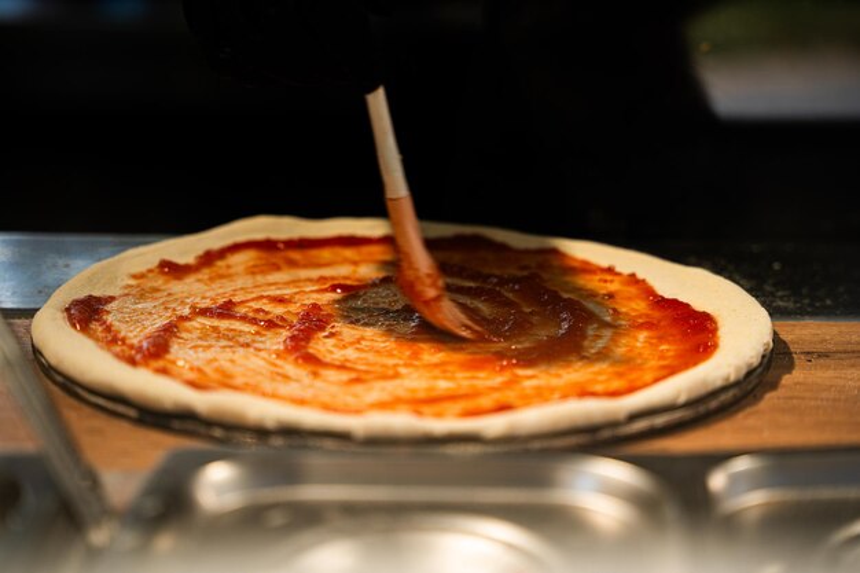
Operator: how far away is the dark metal pizza pan at pixel [445, 445] from the pizza dough at pixel [379, 348]
[mm]
Robot: 110 mm
Operator: distance camera the raw pizza base at pixel [394, 425]
[mm]
Robot: 750 mm
Operator: distance camera the dark metal pizza pan at pixel [445, 445]
[mm]
Robot: 757 mm
Operator: I want to know how far the raw pizza base at pixel [394, 425] is from the surface at [363, 439]. [mm]
Robot: 15 mm
Operator: Determine whether the pizza dough at pixel [379, 348] or the surface at [206, 242] is closer to the camera.
Robot: The pizza dough at pixel [379, 348]
Operator: Estimate the camera's range to the surface at [485, 329]. [mm]
Robot: 890 mm
Operator: How far apart are the surface at [198, 318] and the surface at [206, 242] in real space, point to point? [mm]
Robot: 147 mm
